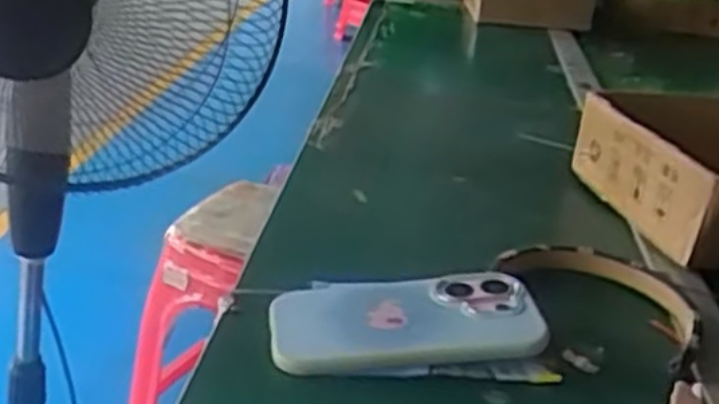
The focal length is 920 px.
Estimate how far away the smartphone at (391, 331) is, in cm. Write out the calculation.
Edges: (270, 333), (542, 315)
Physical size parallel to the image plane ≈ 17.5 cm
Size in the image = √((542 - 270)² + (333 - 315)²) = 273 px
Distance from the camera = focal length · physical size / size in the image = 920 · 17.5 / 273 = 59.0 cm
